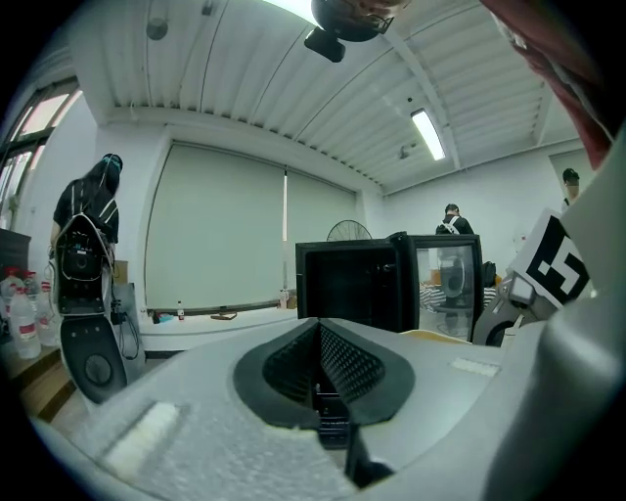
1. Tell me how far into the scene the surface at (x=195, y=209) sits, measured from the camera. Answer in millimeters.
Around 1446 mm.
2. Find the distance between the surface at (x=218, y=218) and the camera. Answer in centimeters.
Maybe 161.0 cm.
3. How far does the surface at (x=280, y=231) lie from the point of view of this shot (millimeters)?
2094 mm or so.
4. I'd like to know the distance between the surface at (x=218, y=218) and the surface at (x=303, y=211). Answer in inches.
About 50.1 in apart.
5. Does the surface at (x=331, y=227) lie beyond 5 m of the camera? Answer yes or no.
no
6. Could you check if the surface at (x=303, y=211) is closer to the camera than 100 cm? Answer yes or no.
no
